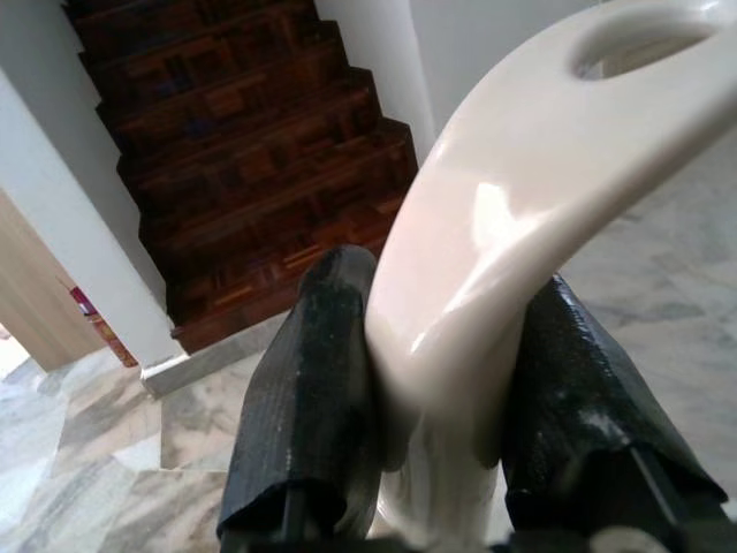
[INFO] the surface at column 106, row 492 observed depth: 109.5 cm
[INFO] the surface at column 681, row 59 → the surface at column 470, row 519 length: 8.4 cm
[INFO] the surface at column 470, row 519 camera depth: 8.0 cm
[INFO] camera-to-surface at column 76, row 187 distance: 102.1 cm
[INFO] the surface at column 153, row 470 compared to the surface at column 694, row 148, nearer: the surface at column 694, row 148
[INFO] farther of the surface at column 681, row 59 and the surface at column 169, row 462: the surface at column 169, row 462
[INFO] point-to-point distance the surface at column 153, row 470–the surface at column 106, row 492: 11.7 cm
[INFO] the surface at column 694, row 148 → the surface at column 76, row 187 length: 119.0 cm
